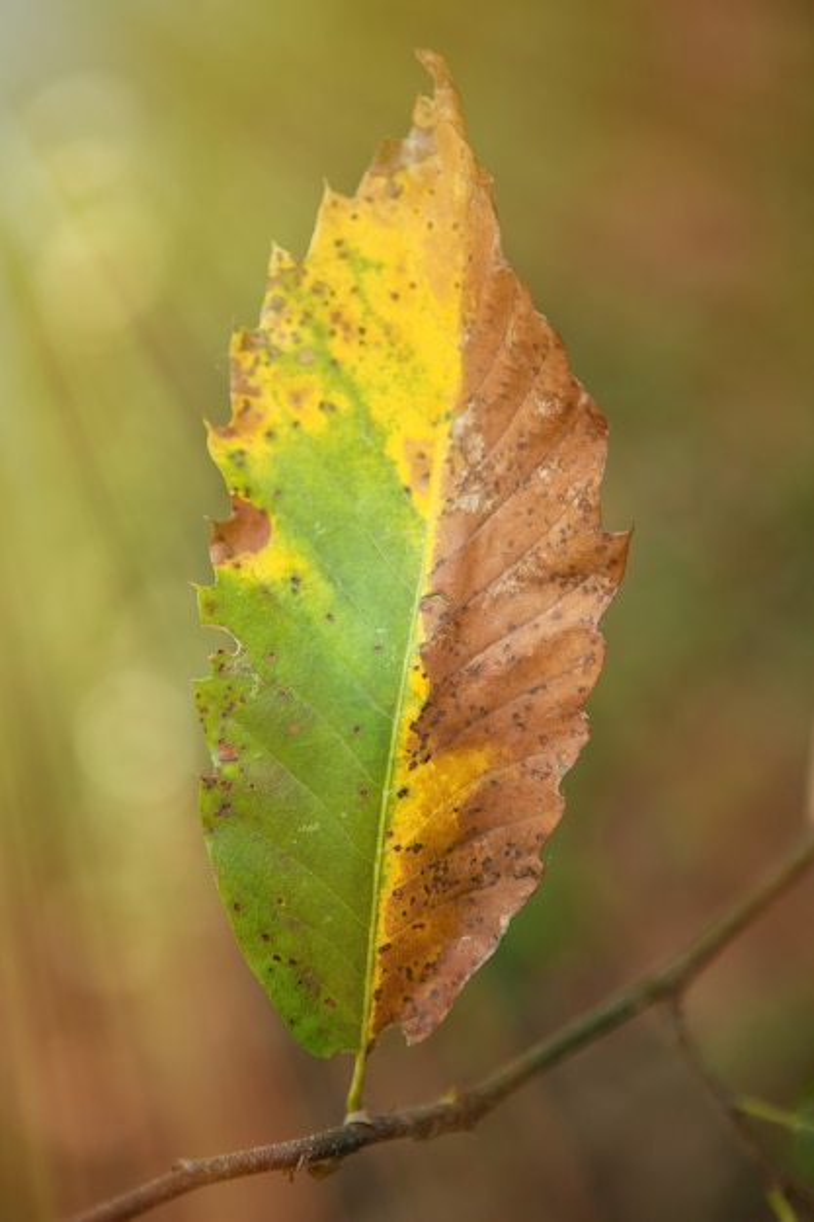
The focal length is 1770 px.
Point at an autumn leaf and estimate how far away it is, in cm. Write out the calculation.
Location: (401, 600)
Edges: (354, 1107), (440, 61)
Size in the image = sqrt((440 - 354)^2 + (1107 - 61)^2) = 1050 px
True size: about 12.1 cm
Distance from the camera = focal length * true size / size in the image = 1770 * 12.1 / 1050 = 20.4 cm
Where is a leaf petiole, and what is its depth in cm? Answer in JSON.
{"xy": [356, 1088], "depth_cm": 20.9}
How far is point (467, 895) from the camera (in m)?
0.208
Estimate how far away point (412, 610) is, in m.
0.204
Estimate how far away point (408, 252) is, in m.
0.198
